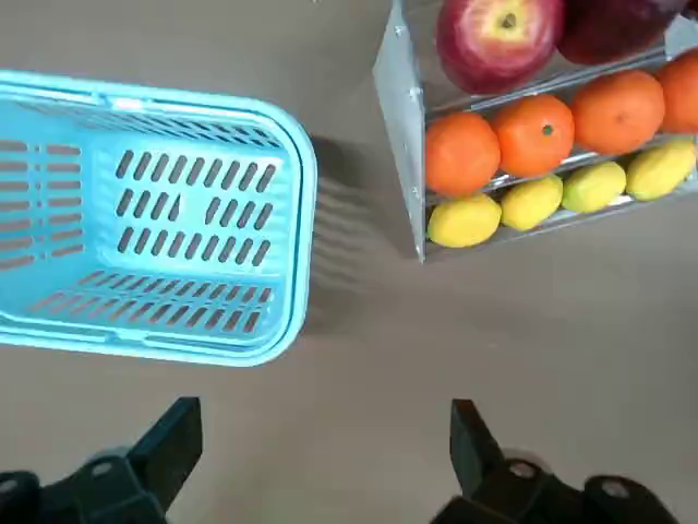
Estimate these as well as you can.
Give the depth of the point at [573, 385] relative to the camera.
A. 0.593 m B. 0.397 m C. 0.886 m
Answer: A.
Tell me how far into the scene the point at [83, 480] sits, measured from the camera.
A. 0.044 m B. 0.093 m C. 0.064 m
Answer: B.
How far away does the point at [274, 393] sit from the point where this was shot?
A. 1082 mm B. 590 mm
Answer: B.
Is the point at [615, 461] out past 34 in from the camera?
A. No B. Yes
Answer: A.
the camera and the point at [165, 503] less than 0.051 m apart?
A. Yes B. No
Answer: B.
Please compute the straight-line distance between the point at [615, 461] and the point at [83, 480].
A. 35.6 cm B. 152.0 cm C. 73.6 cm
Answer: C.
